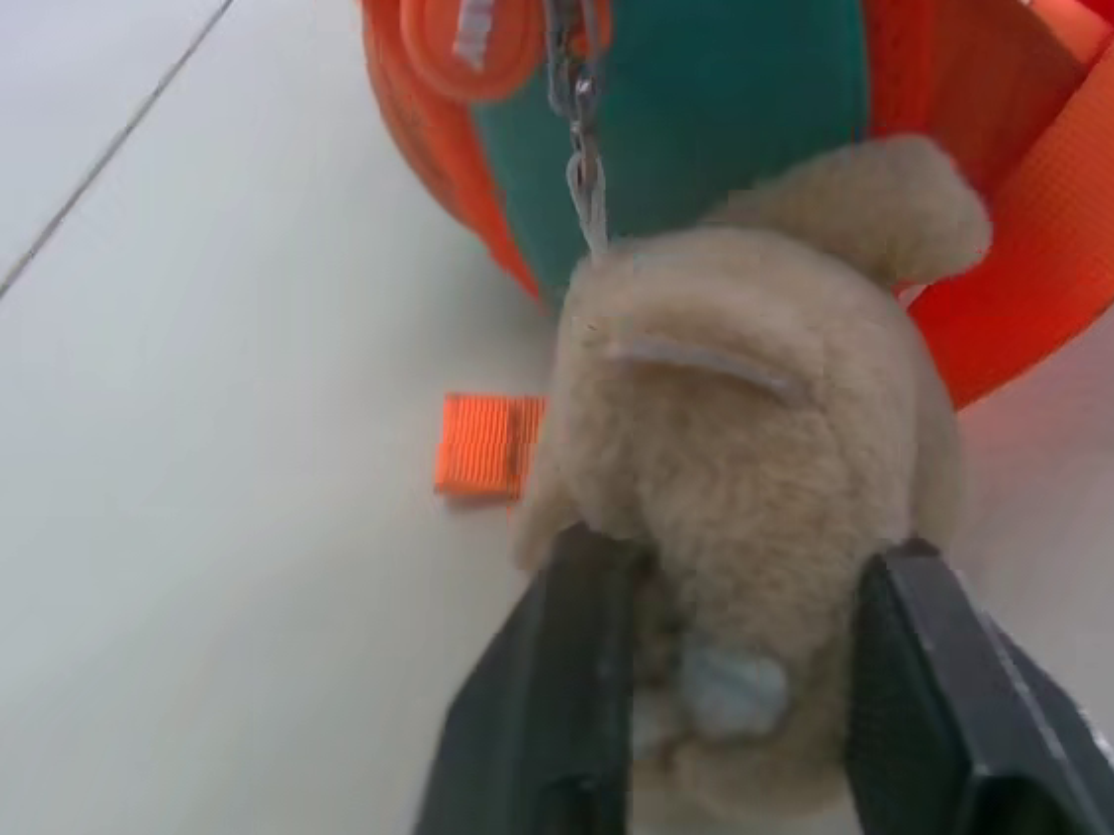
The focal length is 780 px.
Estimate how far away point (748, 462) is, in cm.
7.5
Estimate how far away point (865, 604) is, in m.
0.075
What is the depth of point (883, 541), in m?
0.078
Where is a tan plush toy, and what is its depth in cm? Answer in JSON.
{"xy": [762, 446], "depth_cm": 7.6}
